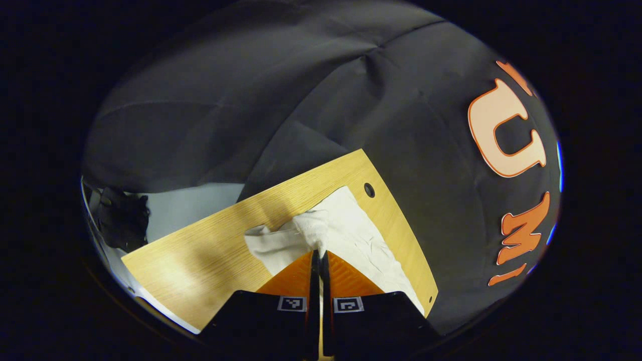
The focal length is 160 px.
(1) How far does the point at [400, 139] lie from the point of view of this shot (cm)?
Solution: Roughly 49.2cm
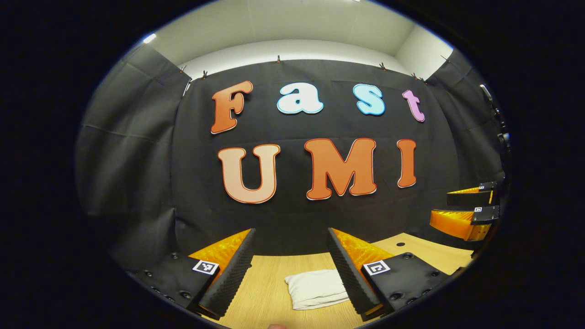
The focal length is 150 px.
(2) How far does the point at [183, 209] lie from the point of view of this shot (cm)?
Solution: Roughly 61.1cm
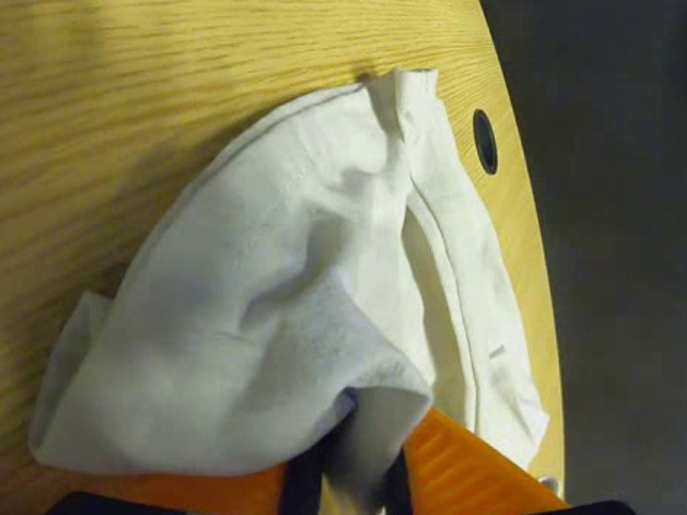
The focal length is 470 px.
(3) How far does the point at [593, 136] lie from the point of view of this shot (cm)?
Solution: Roughly 41.8cm
